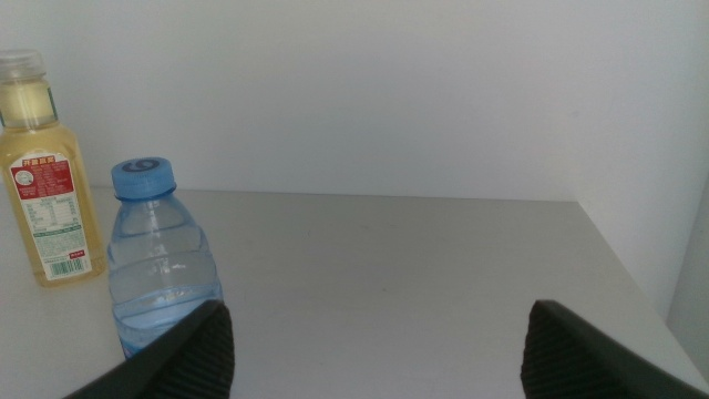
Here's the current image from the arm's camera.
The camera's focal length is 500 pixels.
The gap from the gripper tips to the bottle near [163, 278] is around 210 mm.
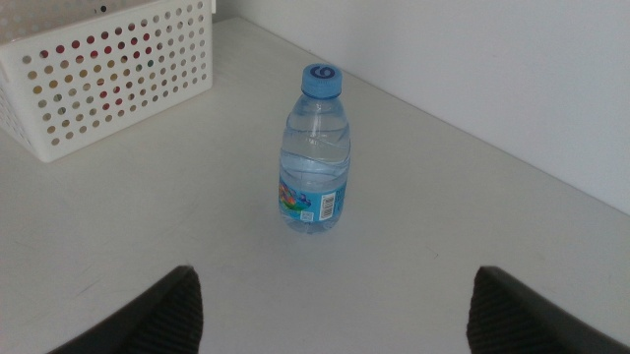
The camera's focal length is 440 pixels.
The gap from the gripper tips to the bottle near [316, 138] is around 254 mm.
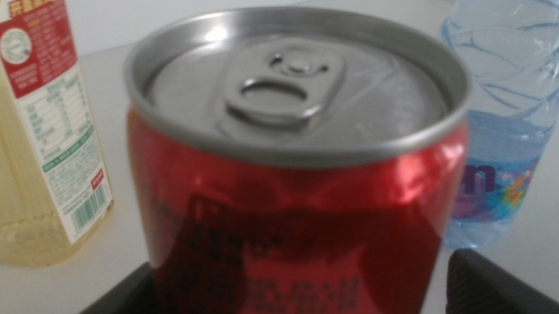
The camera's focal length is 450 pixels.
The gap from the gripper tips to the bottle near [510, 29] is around 137 mm.
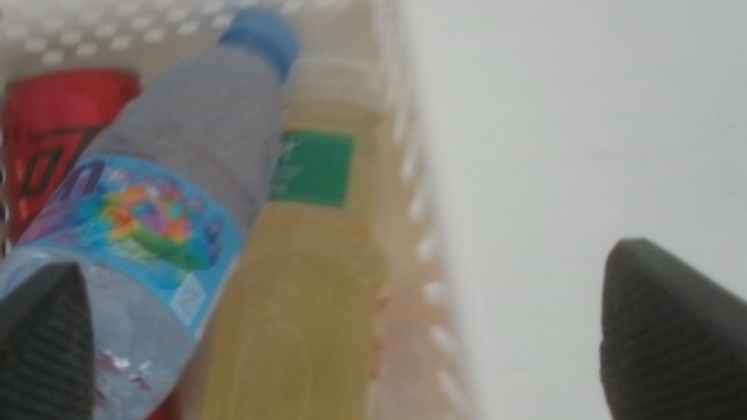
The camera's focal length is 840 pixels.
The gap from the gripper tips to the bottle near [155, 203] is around 146 mm.
